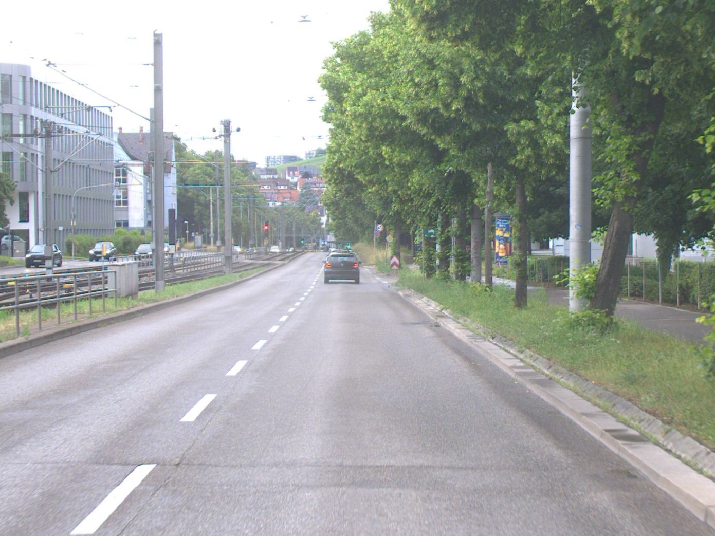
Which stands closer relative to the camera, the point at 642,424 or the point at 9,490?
the point at 9,490

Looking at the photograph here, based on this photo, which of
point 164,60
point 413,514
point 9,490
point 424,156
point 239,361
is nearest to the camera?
point 413,514

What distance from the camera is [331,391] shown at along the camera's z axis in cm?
1886

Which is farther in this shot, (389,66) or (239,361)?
(389,66)

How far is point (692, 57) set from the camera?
23559mm

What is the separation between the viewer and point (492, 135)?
38.8 meters

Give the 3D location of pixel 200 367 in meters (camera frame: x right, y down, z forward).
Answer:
(-1.99, 1.26, 22.33)

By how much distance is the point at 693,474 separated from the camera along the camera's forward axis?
11.6 meters

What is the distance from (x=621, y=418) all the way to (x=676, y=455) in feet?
8.12

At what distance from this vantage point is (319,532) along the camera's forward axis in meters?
9.55

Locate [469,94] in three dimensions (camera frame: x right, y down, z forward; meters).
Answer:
(2.27, -3.49, 35.62)

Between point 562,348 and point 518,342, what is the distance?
3.34 m

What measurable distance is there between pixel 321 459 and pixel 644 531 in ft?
11.2

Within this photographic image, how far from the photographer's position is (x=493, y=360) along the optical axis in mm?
24302

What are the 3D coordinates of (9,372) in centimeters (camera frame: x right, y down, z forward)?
(-418, 125, 2117)

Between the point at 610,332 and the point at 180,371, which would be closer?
the point at 180,371

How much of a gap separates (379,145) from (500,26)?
38340 mm

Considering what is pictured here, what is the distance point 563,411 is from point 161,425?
400cm

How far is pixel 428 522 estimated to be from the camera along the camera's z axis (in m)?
9.82

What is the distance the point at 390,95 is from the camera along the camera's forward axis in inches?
2060

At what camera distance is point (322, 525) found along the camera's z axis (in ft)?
32.2

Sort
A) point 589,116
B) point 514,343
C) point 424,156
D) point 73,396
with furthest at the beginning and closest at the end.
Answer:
point 424,156, point 589,116, point 514,343, point 73,396

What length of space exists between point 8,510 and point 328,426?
5147 mm
